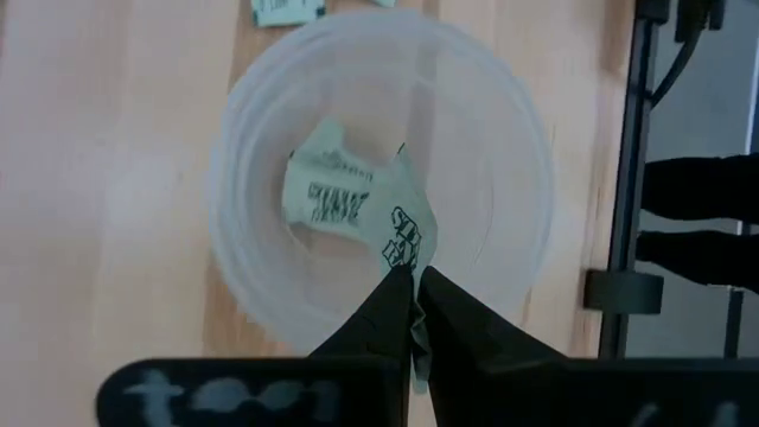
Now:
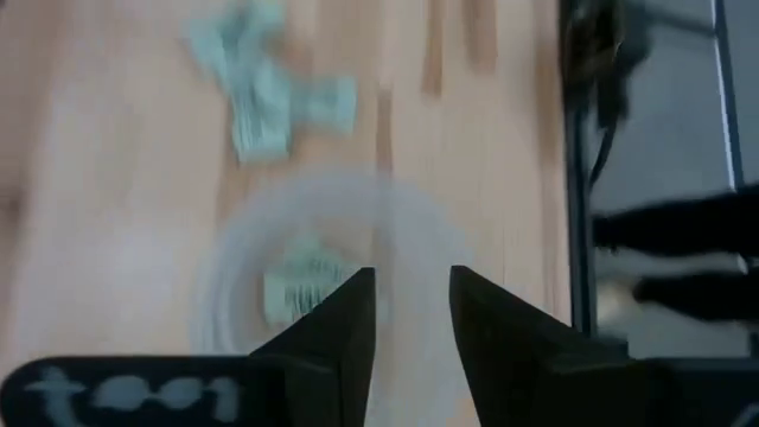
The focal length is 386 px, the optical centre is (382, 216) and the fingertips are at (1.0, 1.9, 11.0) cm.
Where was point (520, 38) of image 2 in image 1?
out of view
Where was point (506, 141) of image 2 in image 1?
[566, 47]
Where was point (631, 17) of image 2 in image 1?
out of view
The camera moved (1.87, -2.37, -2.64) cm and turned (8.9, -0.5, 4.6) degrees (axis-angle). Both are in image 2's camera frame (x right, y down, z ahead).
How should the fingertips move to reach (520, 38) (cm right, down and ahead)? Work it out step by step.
Match in image 1: out of view, so can't triangulate
Depth by eye ≈ 29.8 cm
Right of the camera ≈ 10.8 cm
Down from the camera ≈ -13.9 cm
From the fingertips = (right, down, depth) - fingertips = (10.8, -13.9, 29.8) - (1.0, 1.9, 11.0) = (9.8, -15.8, 18.8) cm
Between the fingers? no
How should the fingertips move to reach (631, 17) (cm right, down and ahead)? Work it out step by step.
Match in image 1: out of view, so can't triangulate
Depth by eye ≈ 25.6 cm
Right of the camera ≈ 16.8 cm
Down from the camera ≈ -13.5 cm
From the fingertips = (right, down, depth) - fingertips = (16.8, -13.5, 25.6) - (1.0, 1.9, 11.0) = (15.8, -15.4, 14.6) cm
Between the fingers? no
